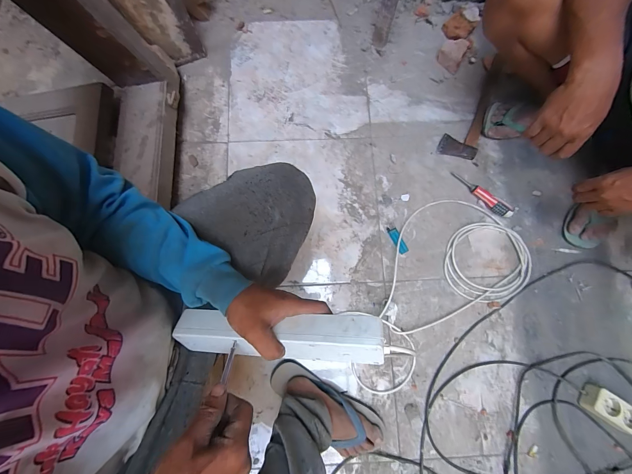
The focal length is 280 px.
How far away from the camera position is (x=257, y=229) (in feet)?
1.220

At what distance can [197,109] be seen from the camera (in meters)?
0.797

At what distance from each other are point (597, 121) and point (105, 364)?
76.0 cm

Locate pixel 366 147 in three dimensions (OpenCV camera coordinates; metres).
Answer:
(0.140, -0.245, 0.777)

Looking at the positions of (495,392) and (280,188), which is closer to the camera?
(280,188)

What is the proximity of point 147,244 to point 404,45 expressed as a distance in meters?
0.896

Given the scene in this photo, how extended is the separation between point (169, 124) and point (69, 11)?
0.814 ft

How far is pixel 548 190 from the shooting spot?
0.761 m

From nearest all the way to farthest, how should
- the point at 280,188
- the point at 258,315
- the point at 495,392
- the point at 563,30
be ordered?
1. the point at 258,315
2. the point at 280,188
3. the point at 563,30
4. the point at 495,392

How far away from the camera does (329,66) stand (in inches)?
32.58

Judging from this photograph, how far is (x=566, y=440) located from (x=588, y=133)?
2.190ft

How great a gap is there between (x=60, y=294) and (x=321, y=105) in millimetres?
746

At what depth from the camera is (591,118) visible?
18.23 inches

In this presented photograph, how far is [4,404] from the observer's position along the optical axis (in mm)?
185

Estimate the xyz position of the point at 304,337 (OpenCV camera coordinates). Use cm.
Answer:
(-1.3, 11.7, 33.0)

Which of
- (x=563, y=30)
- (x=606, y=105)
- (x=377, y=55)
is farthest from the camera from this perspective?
(x=377, y=55)

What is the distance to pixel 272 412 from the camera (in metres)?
0.649

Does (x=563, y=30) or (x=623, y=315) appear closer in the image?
(x=563, y=30)

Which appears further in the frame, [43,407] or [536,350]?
[536,350]

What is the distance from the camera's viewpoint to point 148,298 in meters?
0.366

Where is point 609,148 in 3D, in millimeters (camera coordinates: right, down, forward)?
(702, -210, 678)

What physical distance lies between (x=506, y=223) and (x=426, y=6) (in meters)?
0.709

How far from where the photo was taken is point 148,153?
0.679 metres
